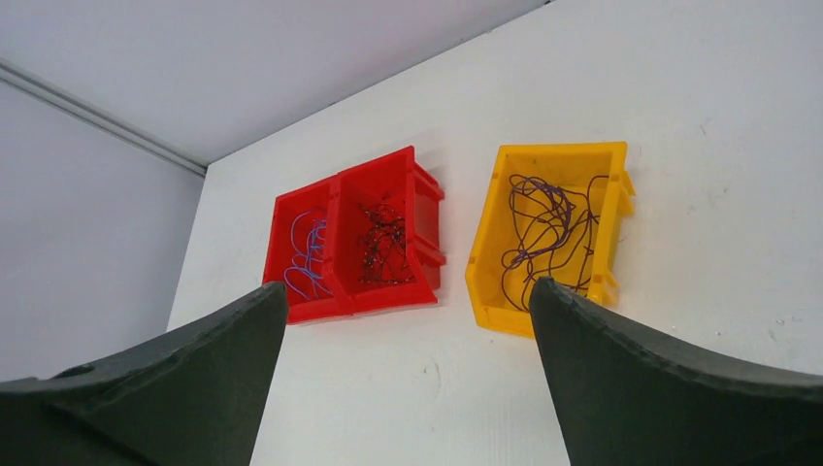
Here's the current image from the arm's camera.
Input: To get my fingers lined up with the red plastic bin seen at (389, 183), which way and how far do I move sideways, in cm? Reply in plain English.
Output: Something like 2.3 cm left.
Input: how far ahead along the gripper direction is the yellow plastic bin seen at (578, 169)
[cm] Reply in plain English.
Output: 21.5 cm from the fingertips.
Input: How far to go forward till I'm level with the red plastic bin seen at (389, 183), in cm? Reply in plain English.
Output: About 32.3 cm along the axis.
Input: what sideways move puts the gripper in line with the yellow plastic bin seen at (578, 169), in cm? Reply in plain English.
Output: Looks like 16.4 cm right.
